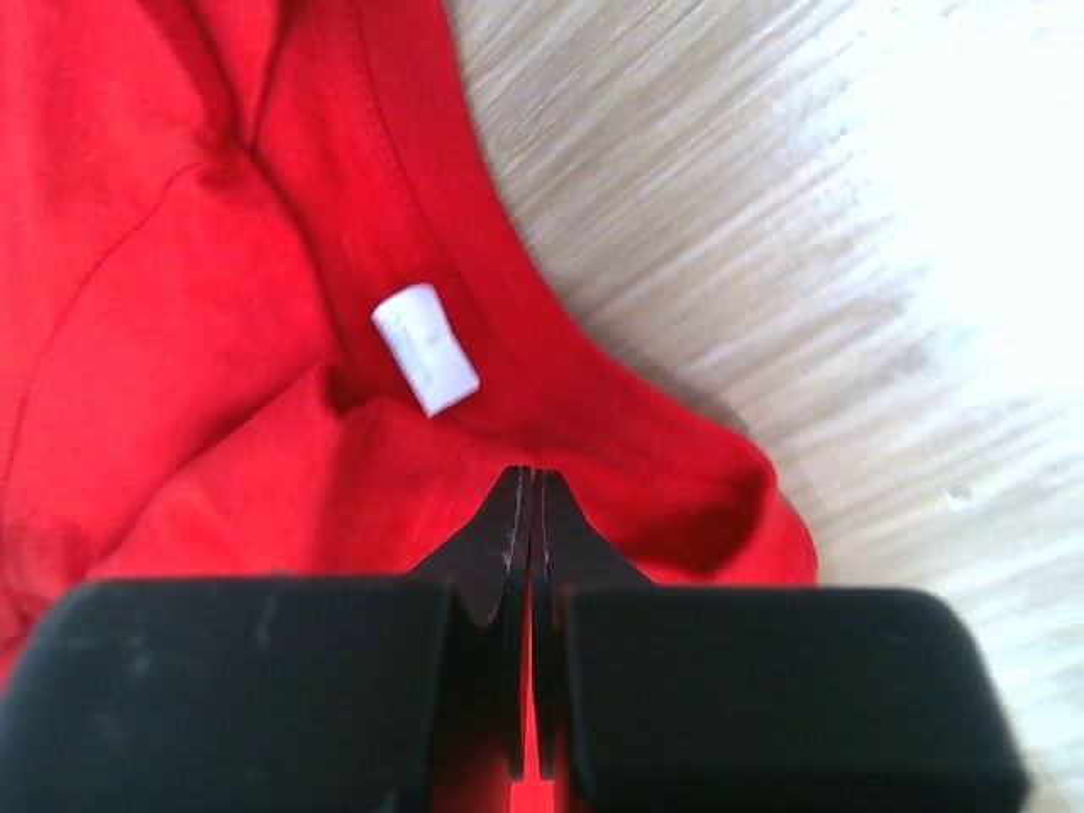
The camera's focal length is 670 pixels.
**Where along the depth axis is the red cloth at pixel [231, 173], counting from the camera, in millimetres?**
Close to 138mm.

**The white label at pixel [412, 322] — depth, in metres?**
Roughly 0.139m from the viewpoint.

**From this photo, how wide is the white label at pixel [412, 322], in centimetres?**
Something like 1.3cm.

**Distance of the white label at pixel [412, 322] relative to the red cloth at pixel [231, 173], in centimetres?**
About 4.9cm.

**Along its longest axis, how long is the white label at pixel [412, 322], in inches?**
It comes to about 1.0in.

